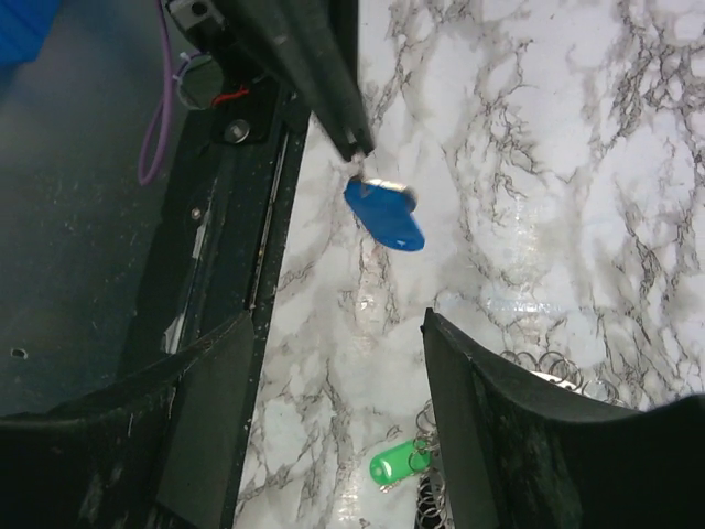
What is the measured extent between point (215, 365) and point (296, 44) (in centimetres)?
8.9

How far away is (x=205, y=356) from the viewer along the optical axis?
105mm

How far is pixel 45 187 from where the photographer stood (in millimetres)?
532

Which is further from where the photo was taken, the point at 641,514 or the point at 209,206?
the point at 209,206

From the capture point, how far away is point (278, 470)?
0.351 m

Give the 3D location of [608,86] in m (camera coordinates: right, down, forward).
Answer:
(0.226, -0.161, 0.381)

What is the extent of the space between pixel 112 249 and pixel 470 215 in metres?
0.379

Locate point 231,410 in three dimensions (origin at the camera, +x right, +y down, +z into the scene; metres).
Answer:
(-0.036, 0.041, 0.124)

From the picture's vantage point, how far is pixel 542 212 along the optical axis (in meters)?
0.361

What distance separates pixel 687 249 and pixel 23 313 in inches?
25.29

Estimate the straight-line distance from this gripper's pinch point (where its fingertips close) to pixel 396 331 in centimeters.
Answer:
22.0

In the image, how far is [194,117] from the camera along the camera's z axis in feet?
1.644

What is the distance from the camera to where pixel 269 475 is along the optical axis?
352 mm

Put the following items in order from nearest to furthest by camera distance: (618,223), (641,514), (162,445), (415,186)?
(641,514), (162,445), (618,223), (415,186)

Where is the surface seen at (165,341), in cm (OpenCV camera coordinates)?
(-18.3, 7.1, 41.5)

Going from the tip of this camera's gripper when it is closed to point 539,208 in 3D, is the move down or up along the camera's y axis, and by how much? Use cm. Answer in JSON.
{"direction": "up", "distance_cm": 6.8}

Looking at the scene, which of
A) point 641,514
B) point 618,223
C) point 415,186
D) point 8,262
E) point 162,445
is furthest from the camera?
point 8,262

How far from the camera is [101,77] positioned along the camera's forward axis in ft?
1.867

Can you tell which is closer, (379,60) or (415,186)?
(415,186)

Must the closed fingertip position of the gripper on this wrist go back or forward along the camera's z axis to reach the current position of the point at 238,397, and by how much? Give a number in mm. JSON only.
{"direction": "back", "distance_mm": 21}

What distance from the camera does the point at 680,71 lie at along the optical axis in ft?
1.209

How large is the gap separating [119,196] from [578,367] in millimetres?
495

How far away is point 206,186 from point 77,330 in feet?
0.661

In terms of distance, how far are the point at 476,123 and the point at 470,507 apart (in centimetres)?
37.2

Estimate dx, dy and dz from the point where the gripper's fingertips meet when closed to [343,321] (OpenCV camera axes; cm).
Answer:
(-0.5, 2.8, 22.8)

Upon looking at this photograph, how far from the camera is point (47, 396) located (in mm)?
432

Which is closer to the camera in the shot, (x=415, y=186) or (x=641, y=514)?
(x=641, y=514)
